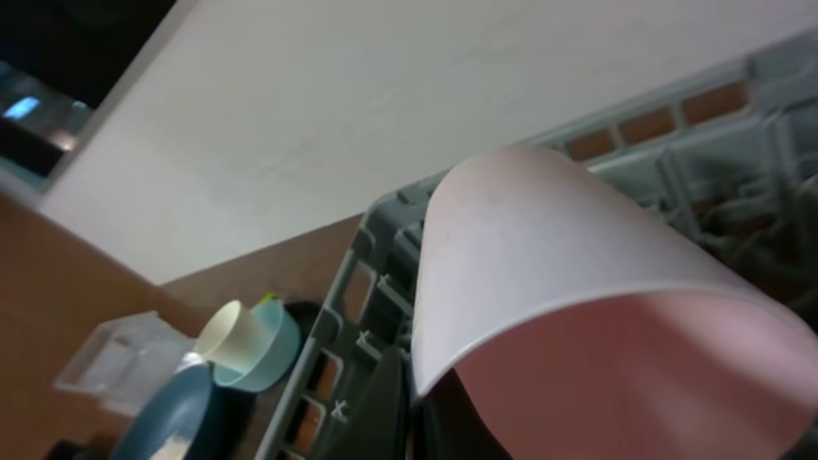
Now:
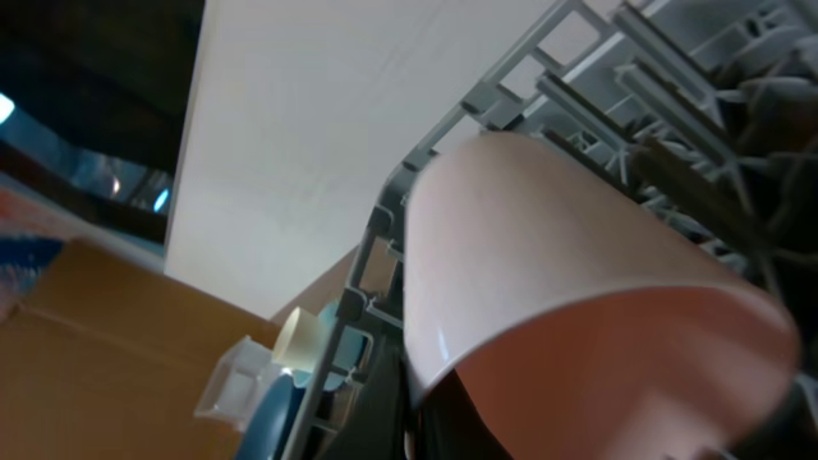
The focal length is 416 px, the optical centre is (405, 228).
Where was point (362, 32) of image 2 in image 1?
[380, 49]
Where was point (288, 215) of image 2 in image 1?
[226, 191]
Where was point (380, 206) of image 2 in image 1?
[364, 228]
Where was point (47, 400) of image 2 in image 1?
out of view
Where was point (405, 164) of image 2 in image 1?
[400, 195]
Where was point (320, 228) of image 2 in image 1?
[258, 212]
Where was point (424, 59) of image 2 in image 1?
[432, 94]
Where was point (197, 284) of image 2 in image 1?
[79, 231]
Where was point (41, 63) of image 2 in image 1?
out of view
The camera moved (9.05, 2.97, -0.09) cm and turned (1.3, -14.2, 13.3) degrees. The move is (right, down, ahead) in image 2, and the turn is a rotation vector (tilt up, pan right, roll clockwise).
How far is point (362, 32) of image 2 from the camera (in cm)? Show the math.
Match in image 1: (380, 49)
Lens distortion: small
Without the rotation = (380, 49) rotated by (-1.3, 14.2, -13.3) degrees = (443, 58)
Parallax in x = 443 - 362 = 81 px
Pixels from centre = 443 - 405 = 38 px
Depth = (focal length · move right - pixels from centre · move ahead) / parallax = (416 · 9.05 - 38 · (-0.09)) / 81 = (3764.8 - (-3.42)) / 81 = 3768.22 / 81 = 46.5 cm
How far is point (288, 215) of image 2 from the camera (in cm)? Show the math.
Match in image 1: (226, 191)
Lens distortion: small
Without the rotation = (226, 191) rotated by (-1.3, 14.2, -13.3) degrees = (335, 230)
Parallax in x = 335 - 288 = 47 px
Pixels from centre = 335 - 405 = -70 px
Depth = (focal length · move right - pixels from centre · move ahead) / parallax = (416 · 9.05 - (-70) · (-0.09)) / 47 = (3764.8 - 6.3) / 47 = 3758.5 / 47 = 80.0 cm
